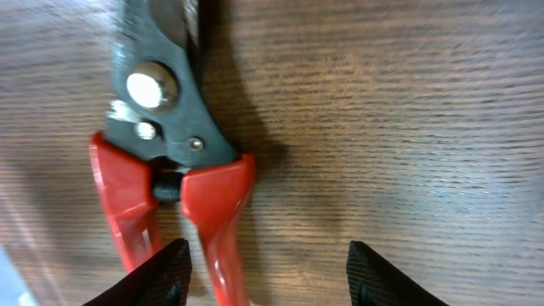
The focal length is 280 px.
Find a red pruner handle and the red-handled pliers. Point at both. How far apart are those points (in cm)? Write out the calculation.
Red pruner handle: at (121, 172), depth ≈ 8.4 cm
Red-handled pliers: at (165, 158), depth ≈ 8.7 cm
Offset in the image plane ≈ 1.3 cm
Depth offset = 8.7 - 8.4 = 0.3 cm
Distance = √(offset in the image plane² + depth offset²) = √(1.3² + 0.3²) = 1.3 cm
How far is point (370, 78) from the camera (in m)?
0.078
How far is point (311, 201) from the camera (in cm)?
10.0
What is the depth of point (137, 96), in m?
0.069
